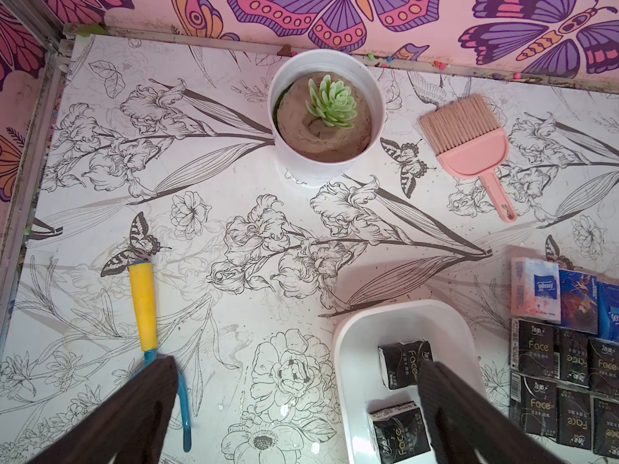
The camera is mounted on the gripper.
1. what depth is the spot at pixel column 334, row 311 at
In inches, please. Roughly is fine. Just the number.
14
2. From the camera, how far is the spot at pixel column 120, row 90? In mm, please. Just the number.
377
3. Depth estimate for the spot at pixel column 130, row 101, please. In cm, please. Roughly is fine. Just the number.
38
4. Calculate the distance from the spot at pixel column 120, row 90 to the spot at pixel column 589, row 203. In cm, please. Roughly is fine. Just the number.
74
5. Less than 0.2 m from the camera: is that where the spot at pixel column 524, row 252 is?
No.
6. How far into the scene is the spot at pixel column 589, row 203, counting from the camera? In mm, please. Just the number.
426
